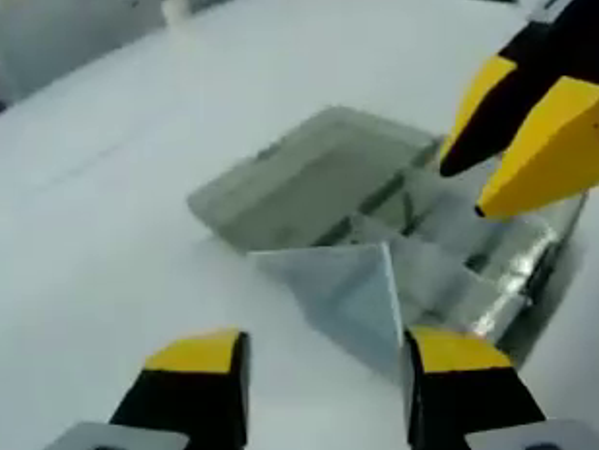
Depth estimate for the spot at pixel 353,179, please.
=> The depth is 11.8in.
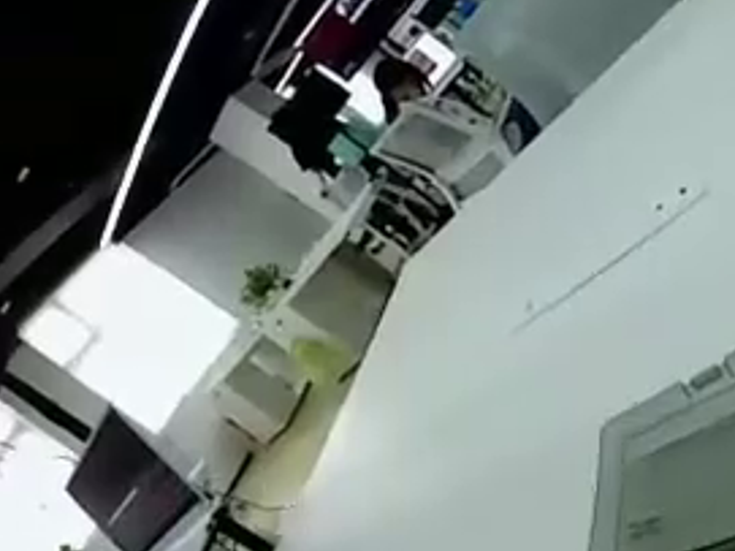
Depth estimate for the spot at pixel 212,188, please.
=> The depth is 250.6in.
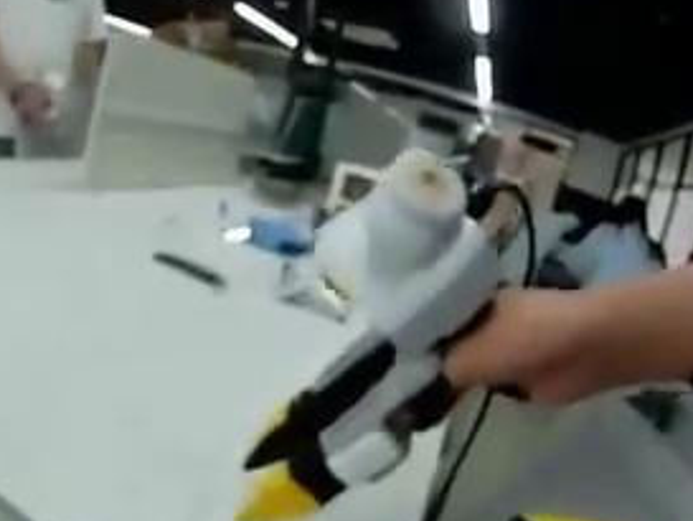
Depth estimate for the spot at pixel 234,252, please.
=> The depth is 36.5in.
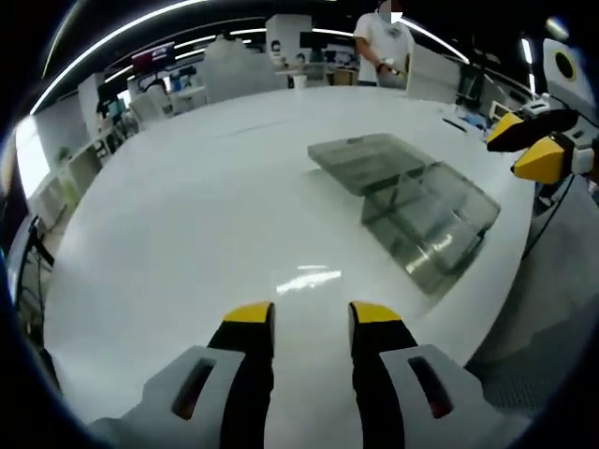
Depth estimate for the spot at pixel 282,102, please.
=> The depth is 26.6in.
